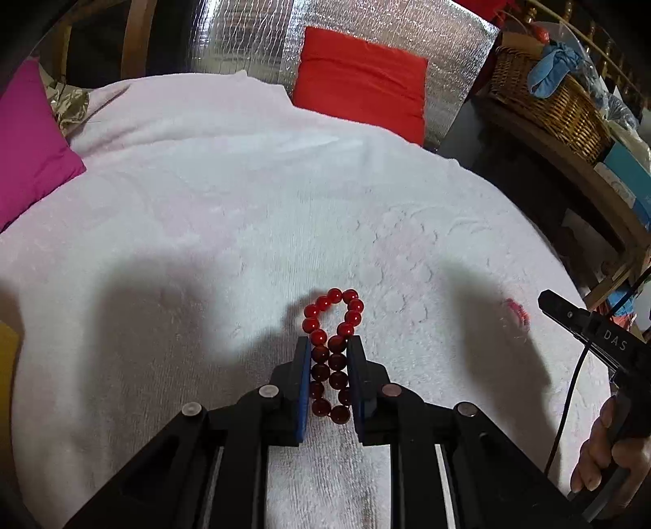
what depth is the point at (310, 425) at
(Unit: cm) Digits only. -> 11.3
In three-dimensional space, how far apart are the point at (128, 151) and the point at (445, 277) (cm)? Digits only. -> 43.3
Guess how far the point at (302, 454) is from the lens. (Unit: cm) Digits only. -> 10.1
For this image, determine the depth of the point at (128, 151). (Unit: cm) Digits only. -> 24.1
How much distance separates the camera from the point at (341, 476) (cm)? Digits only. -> 9.7
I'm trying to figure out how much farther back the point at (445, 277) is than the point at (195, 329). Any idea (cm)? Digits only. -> 7.8
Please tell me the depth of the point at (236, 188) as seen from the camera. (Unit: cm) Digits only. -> 21.2
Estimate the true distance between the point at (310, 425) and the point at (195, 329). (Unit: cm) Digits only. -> 8.2
